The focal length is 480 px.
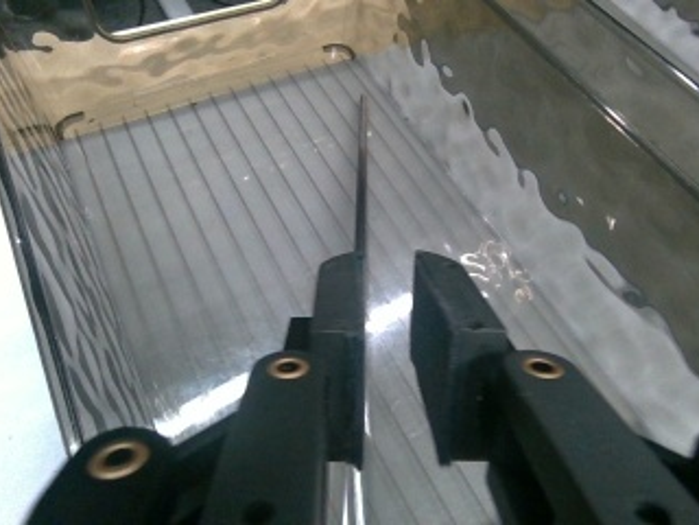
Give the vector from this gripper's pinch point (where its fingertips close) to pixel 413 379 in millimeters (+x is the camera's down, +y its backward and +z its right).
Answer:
(34, -53, 14)

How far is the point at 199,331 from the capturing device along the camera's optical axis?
0.167 metres

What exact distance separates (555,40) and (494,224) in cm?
7.4

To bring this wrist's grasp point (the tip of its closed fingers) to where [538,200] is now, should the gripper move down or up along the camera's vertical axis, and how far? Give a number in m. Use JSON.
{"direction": "up", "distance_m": 0.030}

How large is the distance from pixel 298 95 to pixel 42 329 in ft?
0.568

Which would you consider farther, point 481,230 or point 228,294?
point 481,230

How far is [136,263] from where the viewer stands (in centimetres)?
17.8

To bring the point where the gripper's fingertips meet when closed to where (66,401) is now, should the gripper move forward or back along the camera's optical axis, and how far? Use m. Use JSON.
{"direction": "back", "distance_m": 0.031}

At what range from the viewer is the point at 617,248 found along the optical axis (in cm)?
15.1

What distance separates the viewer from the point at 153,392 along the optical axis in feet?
0.505

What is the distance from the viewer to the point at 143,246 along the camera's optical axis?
182 millimetres

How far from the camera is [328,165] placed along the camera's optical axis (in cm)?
21.1

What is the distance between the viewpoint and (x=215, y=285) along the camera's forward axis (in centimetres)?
17.7

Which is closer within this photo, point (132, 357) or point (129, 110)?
point (132, 357)

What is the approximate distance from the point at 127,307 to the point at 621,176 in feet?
0.549

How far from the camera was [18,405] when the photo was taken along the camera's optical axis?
5.93 inches

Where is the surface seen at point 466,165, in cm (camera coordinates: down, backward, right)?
(-4.1, -20.2, 5.0)

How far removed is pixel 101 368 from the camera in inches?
4.43

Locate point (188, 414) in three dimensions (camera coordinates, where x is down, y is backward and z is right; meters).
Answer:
(0.049, -0.152, -0.052)

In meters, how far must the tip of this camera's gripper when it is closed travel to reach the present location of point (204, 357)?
0.080

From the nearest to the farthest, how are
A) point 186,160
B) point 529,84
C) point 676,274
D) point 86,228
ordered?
point 676,274, point 529,84, point 86,228, point 186,160

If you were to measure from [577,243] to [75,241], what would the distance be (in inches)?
6.59

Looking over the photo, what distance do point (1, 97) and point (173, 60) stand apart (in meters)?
0.095

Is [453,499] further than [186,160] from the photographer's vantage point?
No

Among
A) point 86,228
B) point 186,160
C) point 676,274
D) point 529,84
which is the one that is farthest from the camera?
point 186,160

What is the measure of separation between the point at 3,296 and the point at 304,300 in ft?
0.354

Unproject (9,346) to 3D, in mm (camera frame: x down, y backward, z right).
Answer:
(29, -159, -116)
